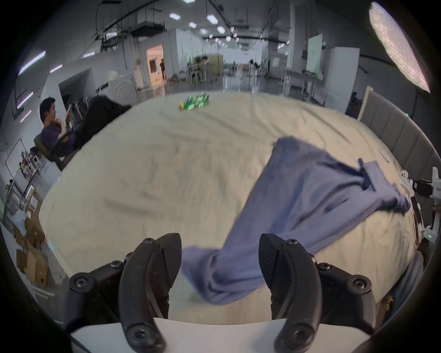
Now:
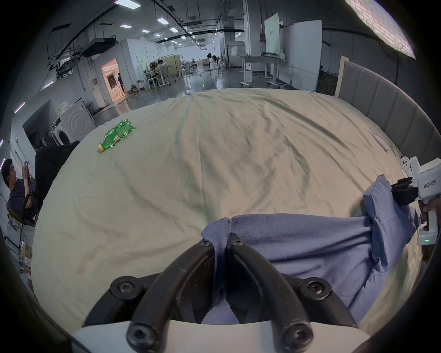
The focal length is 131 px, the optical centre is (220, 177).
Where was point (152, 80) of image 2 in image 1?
[195, 73]
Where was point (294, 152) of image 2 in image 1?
[321, 137]
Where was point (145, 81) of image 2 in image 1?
[187, 73]
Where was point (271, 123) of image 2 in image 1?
[308, 122]
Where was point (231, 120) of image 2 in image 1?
[284, 114]
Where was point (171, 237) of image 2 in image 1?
[264, 149]
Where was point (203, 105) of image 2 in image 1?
[263, 102]
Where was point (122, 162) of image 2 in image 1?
[211, 116]
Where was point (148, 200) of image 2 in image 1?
[245, 135]
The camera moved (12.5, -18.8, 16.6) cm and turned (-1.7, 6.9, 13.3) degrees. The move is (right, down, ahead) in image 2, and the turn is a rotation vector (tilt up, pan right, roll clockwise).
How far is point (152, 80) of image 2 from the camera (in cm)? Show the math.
In image 1: (195, 73)
Lens distortion: too large to triangulate
Estimated depth ≈ 366.7 cm
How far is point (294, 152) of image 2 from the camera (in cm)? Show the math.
In image 1: (321, 137)
Lens distortion: too large to triangulate
Estimated depth ≈ 25.8 cm
